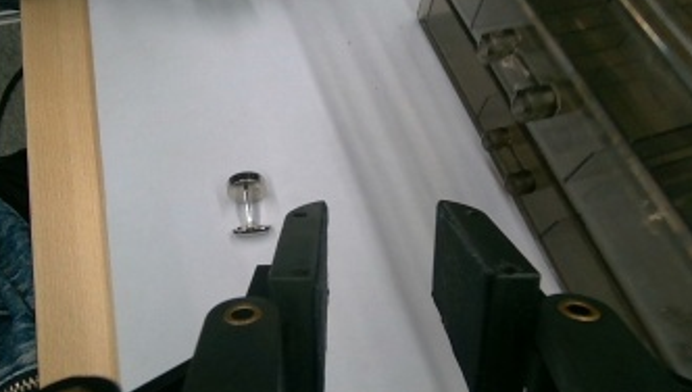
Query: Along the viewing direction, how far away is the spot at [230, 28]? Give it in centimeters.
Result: Around 26.9 cm.
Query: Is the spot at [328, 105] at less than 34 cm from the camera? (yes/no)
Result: Yes.
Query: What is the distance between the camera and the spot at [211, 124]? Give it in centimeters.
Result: Around 23.8 cm.
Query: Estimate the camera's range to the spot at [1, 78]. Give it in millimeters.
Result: Around 1072 mm.
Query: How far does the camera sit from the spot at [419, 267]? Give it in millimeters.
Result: Around 211 mm.
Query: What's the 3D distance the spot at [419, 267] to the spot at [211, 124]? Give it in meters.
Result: Around 0.130 m.
